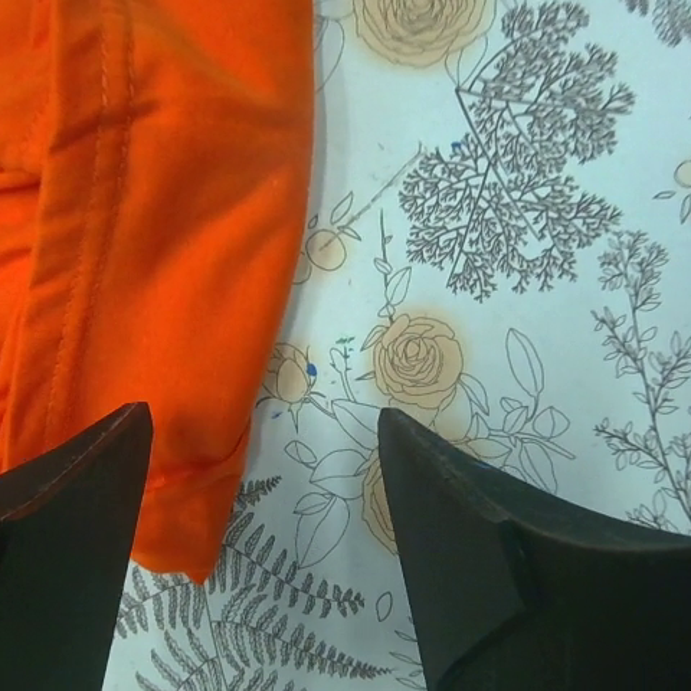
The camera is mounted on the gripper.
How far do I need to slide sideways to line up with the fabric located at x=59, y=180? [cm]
left 5.2cm
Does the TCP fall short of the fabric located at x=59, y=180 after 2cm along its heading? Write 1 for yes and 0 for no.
1
